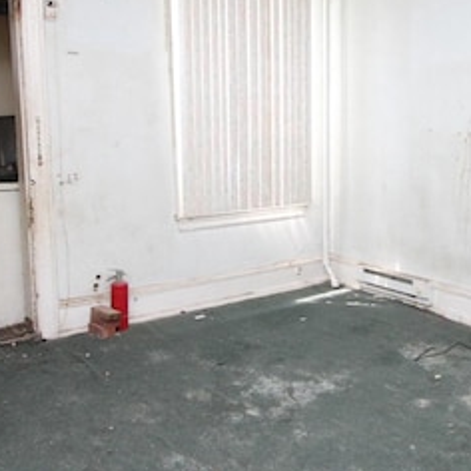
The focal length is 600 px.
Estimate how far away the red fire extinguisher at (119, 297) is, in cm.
392.6
